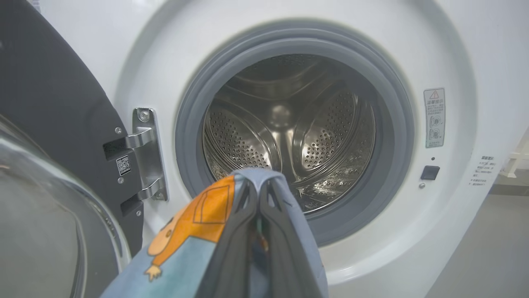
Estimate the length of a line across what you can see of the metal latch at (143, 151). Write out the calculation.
True size ≈ 12.0 cm
Edges: (137, 108), (151, 198)
Size in the image = sqrt((151 - 137)^2 + (198 - 108)^2) = 91 px
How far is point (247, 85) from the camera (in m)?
0.511
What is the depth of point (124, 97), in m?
0.244
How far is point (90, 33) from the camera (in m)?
0.212
